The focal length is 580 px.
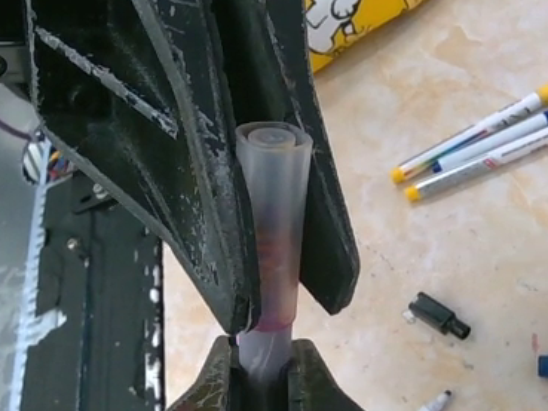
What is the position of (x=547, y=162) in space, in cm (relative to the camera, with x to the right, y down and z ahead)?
(15.9, -2.5, 33.9)

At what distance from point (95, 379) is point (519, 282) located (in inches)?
11.05

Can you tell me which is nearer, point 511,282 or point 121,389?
point 511,282

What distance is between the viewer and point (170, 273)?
1.376 feet

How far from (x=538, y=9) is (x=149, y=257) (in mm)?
323

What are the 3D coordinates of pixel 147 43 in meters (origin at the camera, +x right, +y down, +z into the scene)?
(-0.025, -0.031, 0.118)

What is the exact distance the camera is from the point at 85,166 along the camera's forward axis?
5.25 inches

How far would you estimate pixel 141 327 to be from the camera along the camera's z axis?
40.3 cm

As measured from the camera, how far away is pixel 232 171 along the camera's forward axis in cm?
9.7

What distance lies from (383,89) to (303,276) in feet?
1.102

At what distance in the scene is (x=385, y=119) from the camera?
1.345ft

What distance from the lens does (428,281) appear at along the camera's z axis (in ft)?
1.085

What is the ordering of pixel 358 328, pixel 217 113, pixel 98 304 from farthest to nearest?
1. pixel 98 304
2. pixel 358 328
3. pixel 217 113

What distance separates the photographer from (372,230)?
36.6 cm

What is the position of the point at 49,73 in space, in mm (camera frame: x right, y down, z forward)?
(-50, -29, 135)

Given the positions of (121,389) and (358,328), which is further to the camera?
(121,389)

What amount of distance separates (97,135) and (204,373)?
6.2cm

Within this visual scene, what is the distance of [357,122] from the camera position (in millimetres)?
419

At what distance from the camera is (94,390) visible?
1.273 ft

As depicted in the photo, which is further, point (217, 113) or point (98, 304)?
point (98, 304)

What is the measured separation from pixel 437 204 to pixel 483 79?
9.8cm

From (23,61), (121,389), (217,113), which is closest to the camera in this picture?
(217,113)

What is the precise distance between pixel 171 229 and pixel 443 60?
344 millimetres
